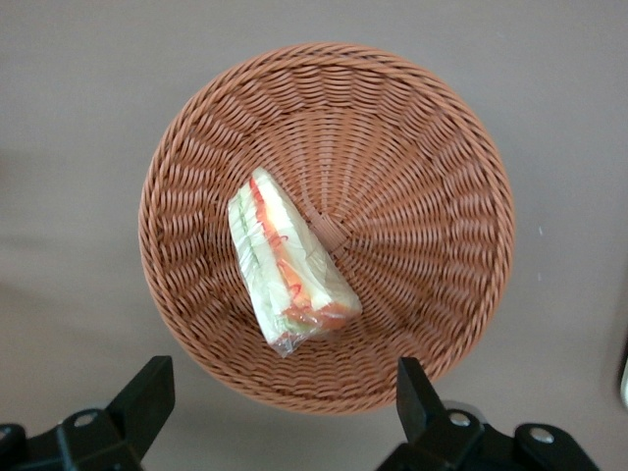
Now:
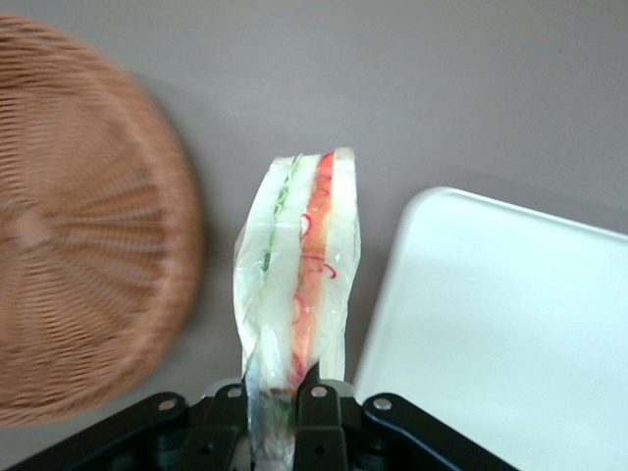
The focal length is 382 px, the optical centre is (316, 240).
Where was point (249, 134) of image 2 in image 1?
[513, 118]
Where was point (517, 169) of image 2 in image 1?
out of view
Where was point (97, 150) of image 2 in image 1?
[381, 155]
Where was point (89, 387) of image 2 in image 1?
hidden
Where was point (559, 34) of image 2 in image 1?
out of view
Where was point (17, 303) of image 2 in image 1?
hidden
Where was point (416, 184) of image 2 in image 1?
out of view
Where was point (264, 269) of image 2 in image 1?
moved
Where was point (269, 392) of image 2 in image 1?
moved
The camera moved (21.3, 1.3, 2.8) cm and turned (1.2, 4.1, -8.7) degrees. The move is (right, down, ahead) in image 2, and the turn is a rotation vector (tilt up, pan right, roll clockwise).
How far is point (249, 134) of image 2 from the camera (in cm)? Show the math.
In image 1: (513, 118)
Lens distortion: small
With the camera's turn undone = (513, 118) rotated by (-1.2, -4.1, 8.7) degrees = (493, 159)
Parallax in x = 493 - 249 = 244 px
Pixels from centre = 493 - 316 = 177 px
Depth = (focal length * move right - pixels from centre * move ahead) / parallax = (382 * 21.3 - 177 * 2.8) / 244 = (8136.6 - 495.6) / 244 = 7641 / 244 = 31.3 cm
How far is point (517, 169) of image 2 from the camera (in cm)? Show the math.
In image 1: out of view, so can't triangulate
Depth ≈ 31.4 cm
